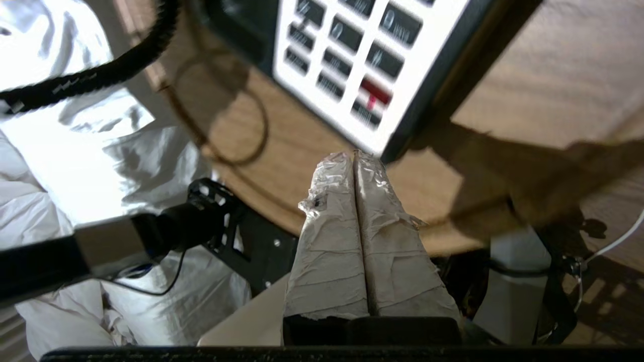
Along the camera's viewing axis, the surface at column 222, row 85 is 25.3 centimeters out.
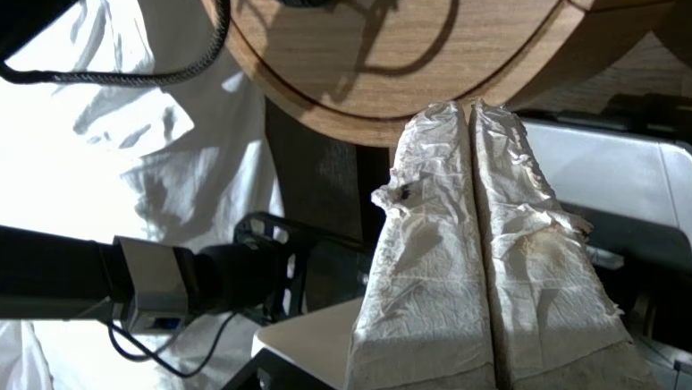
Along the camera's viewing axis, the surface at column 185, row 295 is 65.8 centimeters out.
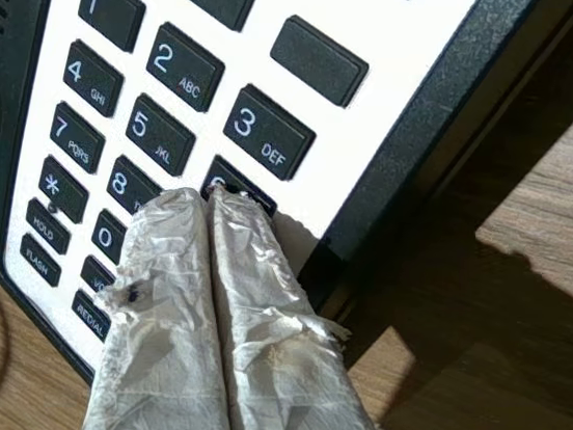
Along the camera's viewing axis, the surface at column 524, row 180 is 13.6 centimeters out.
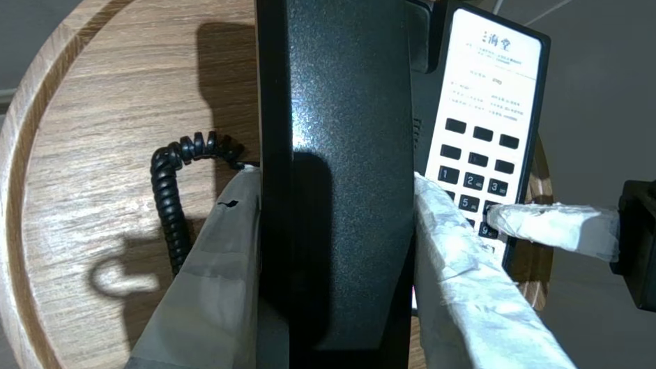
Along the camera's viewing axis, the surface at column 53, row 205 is 26.0 centimeters out.
